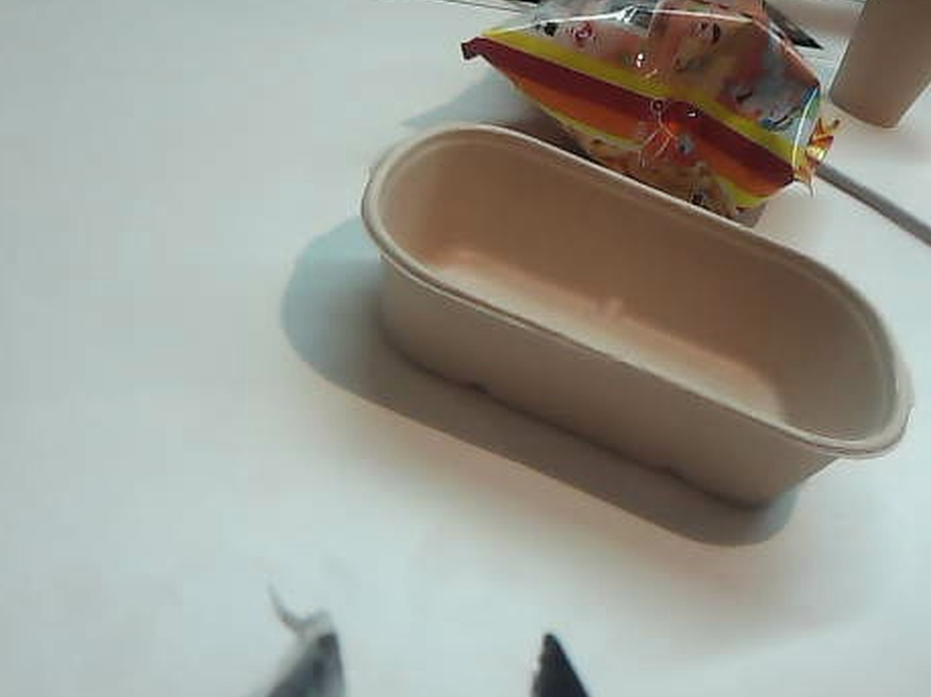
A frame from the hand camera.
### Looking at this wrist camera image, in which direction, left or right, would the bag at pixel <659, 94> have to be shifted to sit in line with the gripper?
left

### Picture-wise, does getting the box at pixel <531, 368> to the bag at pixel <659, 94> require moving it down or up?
up

